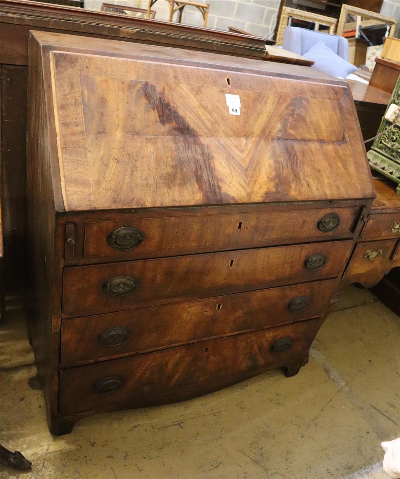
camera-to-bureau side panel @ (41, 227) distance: 188 cm
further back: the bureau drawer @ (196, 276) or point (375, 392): point (375, 392)
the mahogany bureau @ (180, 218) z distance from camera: 177 cm
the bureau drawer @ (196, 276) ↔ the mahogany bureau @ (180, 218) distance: 23 cm
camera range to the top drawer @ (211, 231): 185 cm
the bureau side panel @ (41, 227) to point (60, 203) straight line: 29 cm
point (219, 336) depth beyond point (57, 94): 48 cm
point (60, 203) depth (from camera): 161 cm
